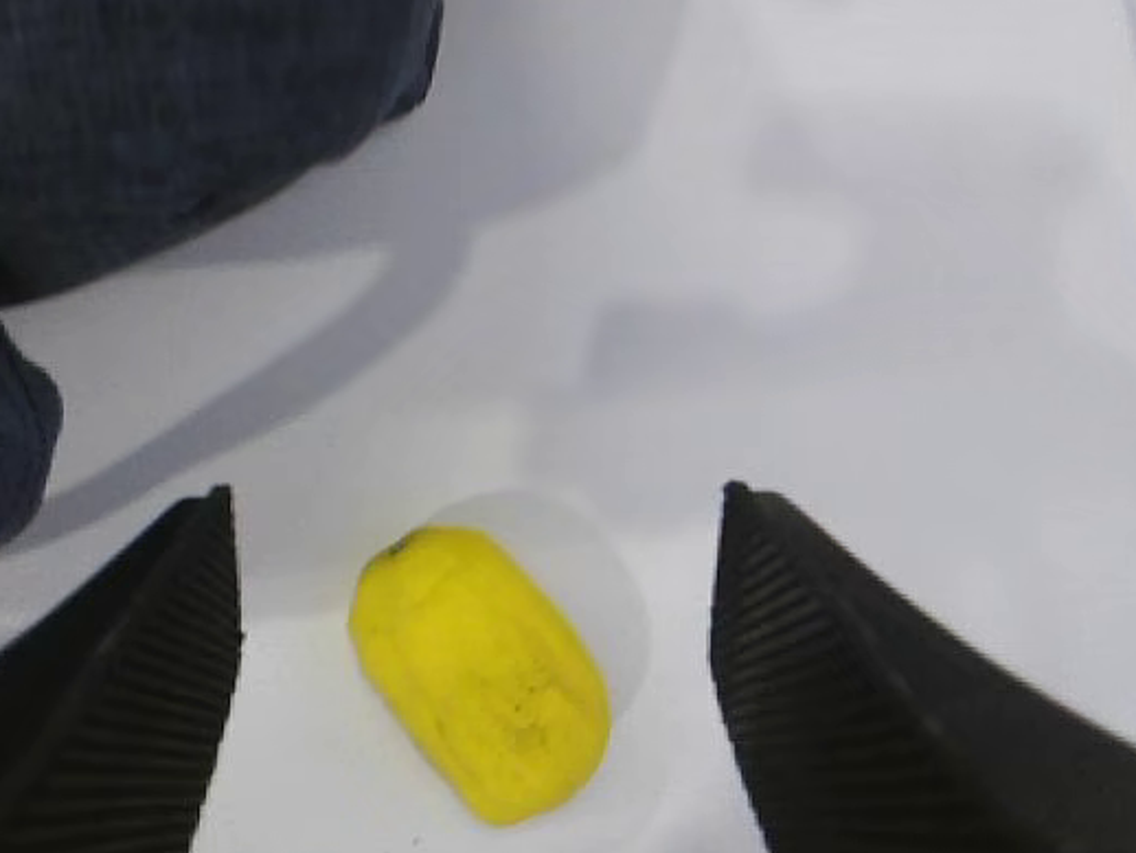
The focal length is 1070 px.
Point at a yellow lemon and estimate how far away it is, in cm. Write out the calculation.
Pixel: (472, 656)
Opposite edges: (391, 548), (574, 792)
Span in pixels = sqrt((574 - 391)^2 + (792 - 548)^2) = 305 px
Actual span ≈ 6.4 cm
Distance = focal length * actual span / span in pixels = 1070 * 6.4 / 305 = 22.5 cm
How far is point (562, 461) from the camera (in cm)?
28.9
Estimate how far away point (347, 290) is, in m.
0.278
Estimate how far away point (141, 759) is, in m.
0.089
